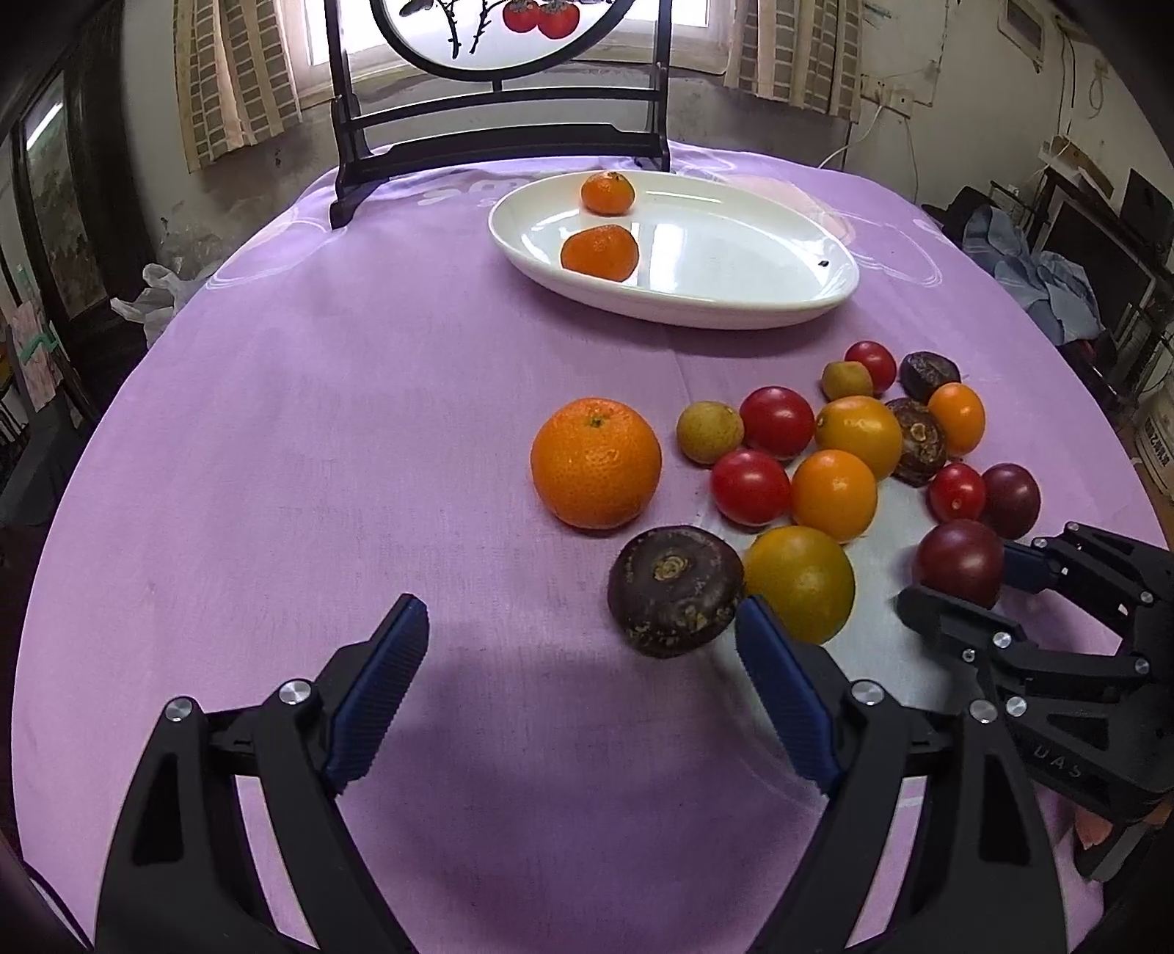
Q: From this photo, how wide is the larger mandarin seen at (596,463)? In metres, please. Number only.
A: 0.043
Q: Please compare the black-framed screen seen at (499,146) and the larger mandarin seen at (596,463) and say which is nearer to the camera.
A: larger mandarin
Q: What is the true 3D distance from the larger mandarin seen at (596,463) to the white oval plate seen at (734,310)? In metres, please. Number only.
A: 0.110
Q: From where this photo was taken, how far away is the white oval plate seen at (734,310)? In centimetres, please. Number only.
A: 18.8
